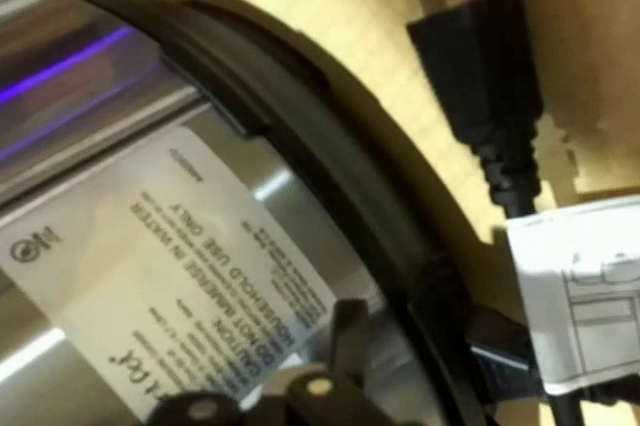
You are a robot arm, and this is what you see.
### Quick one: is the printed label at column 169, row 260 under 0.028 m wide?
no

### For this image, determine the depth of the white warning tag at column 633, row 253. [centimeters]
About 17 cm.

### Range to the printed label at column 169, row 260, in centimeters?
Approximately 16 cm.

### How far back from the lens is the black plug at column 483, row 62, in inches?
Roughly 6 in.

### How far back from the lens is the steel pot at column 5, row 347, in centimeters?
14 cm or so.

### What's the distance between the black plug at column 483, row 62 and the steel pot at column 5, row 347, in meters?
Estimated: 0.12 m.

